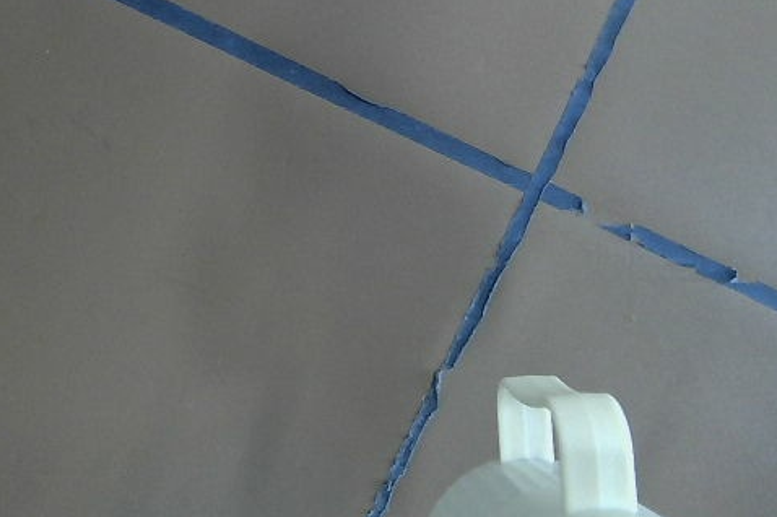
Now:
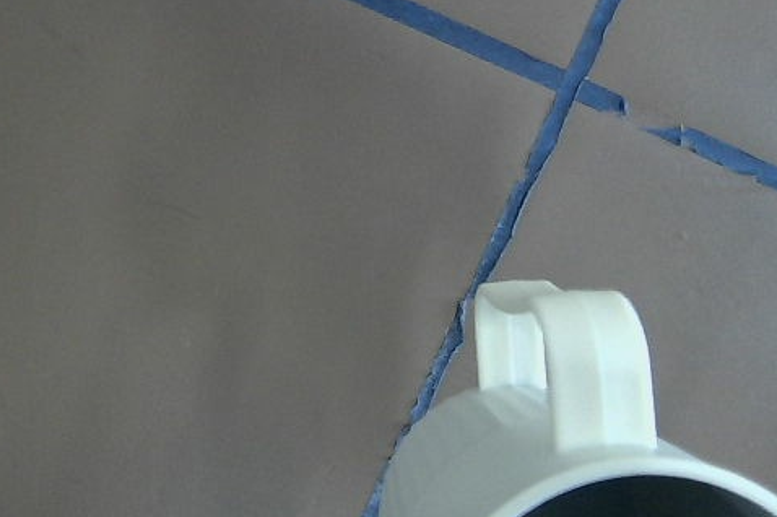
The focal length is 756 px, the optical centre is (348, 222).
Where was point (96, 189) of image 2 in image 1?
[119, 267]
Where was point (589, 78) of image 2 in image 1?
[552, 182]
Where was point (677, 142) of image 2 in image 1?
[627, 237]
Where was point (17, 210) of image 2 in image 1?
[47, 284]
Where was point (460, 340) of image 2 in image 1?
[436, 407]
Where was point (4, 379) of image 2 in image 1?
[25, 434]
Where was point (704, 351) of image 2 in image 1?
[649, 420]
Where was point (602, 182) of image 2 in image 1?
[562, 271]
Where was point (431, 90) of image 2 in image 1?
[416, 188]
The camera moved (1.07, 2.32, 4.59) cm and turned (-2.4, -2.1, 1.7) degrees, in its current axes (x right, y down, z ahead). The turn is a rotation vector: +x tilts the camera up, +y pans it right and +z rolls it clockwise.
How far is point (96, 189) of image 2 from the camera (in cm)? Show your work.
Same point in image 1: (119, 267)
Lens distortion: small
Corrected for the turn = (119, 267) rotated by (2.4, 2.1, -1.7) degrees = (150, 241)
Parallax in x = 150 - 96 = 54 px
Pixels from centre = 150 - 348 = -198 px
Depth = (focal length · move right - pixels from centre · move ahead) / parallax = (756 · 1.07 - (-198) · 4.59) / 54 = (808.92 - (-908.82)) / 54 = 1717.74 / 54 = 31.8 cm
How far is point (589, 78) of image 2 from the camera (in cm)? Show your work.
Same point in image 1: (552, 182)
Lens distortion: small
Corrected for the turn = (552, 182) rotated by (2.4, 2.1, -1.7) degrees = (581, 143)
Parallax in y = 143 - 78 = 65 px
Pixels from centre = 143 - 222 = -79 px
Depth = (focal length · move down - pixels from centre · move ahead) / parallax = (756 · 2.32 - (-79) · 4.59) / 65 = (1753.92 - (-362.61)) / 65 = 2116.53 / 65 = 32.6 cm
